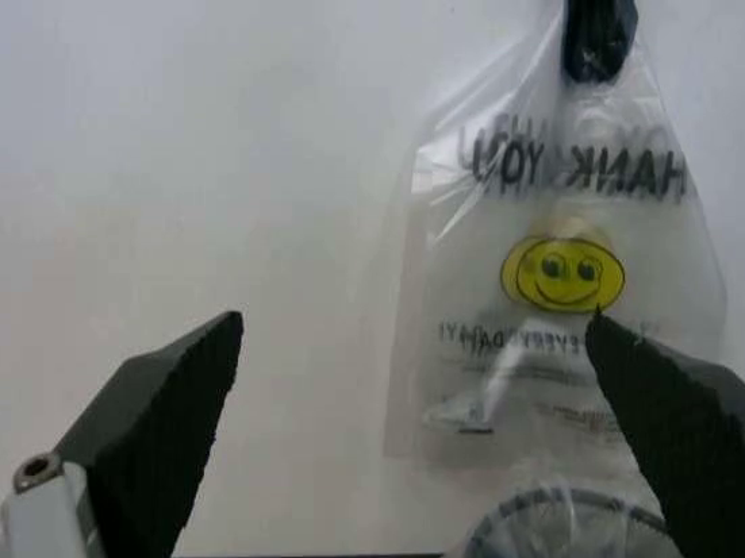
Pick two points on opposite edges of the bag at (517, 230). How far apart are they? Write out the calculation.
True size ≈ 29.9 cm
Opposite edges: (407, 225), (708, 241)
Size in pixels = √((708 − 407)² + (241 − 225)²) = 301 px
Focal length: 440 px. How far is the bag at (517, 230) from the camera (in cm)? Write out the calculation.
Distance from the camera = focal length × true size / size in pixels = 440 × 29.9 / 301 = 43.7 cm
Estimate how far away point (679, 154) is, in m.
0.412
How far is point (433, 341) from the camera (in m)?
0.456
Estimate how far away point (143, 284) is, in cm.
46.2
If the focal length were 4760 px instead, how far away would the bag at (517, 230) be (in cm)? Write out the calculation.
Distance from the camera = focal length × true size / size in pixels = 4760 × 29.9 / 301 = 472.8 cm
